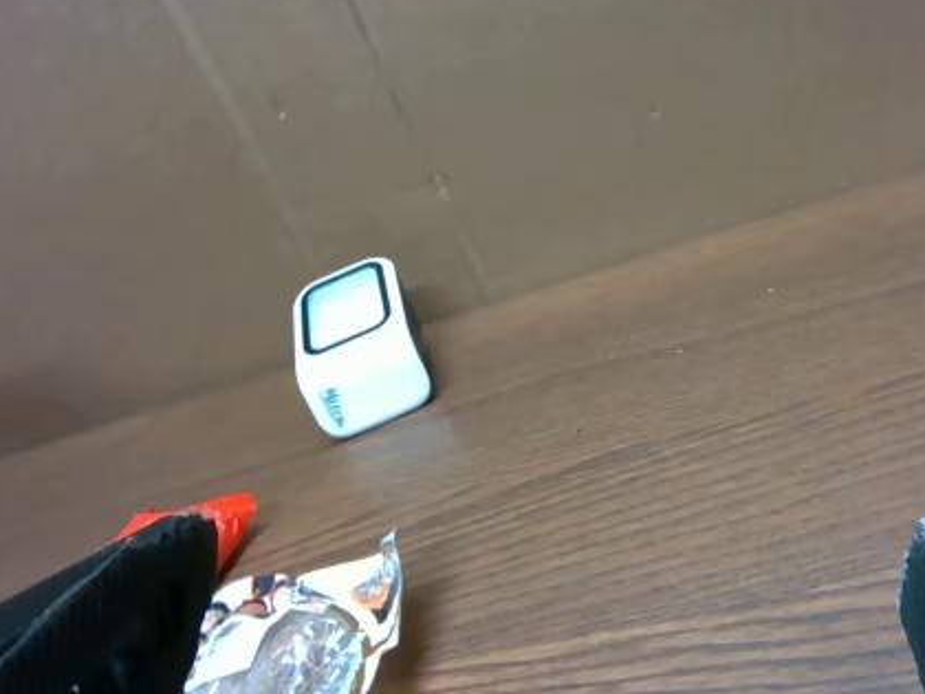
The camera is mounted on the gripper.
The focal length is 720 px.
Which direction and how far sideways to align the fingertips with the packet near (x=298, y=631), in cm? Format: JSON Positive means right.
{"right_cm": -11.3}
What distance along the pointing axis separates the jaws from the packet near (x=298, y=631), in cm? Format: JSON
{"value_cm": 15.0}
